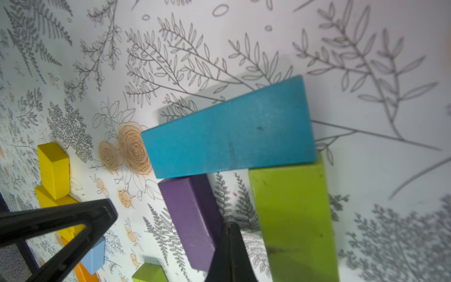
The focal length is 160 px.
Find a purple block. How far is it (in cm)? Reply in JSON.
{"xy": [187, 193], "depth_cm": 9.1}
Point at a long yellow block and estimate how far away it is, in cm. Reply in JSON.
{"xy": [54, 159], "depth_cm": 17.1}
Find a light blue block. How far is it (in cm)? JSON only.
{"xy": [252, 131], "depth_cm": 6.5}
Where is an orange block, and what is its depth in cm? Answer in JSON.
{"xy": [80, 272], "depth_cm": 23.4}
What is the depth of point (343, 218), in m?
0.072
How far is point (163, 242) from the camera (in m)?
0.143
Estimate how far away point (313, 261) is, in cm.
6.8
